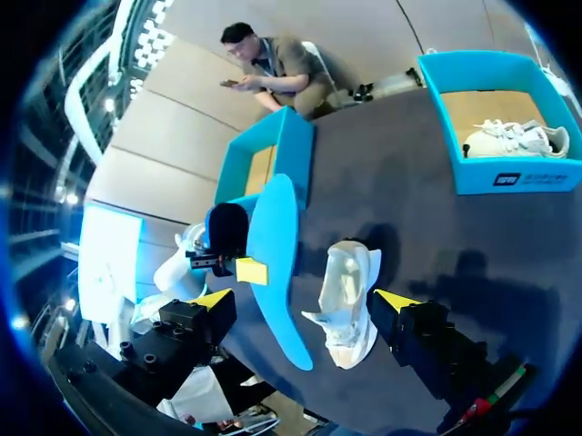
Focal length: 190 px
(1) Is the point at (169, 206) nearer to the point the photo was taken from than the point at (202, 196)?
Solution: Yep
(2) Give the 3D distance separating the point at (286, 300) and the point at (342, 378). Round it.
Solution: In the real scene, the point at (286, 300) and the point at (342, 378) are separated by 38 centimeters, point to point.
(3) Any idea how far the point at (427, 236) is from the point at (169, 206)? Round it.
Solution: Measured point to point, the point at (427, 236) and the point at (169, 206) are 214 centimeters apart.
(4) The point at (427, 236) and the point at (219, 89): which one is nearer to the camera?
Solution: Weighing the point at (427, 236) against the point at (219, 89) for camera distance, the nearer is the point at (427, 236).
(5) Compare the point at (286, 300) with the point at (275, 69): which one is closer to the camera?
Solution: In the depth comparison of the point at (286, 300) and the point at (275, 69), the closer one is the point at (286, 300).
